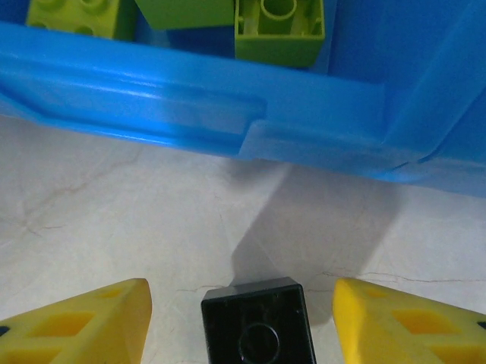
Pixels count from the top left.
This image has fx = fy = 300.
The distance separating the black brick from the fingertips is one centimetre.
I can touch the lime green bricks with my fingertips by moving one centimetre right, seven centimetres up and five centimetres forward.
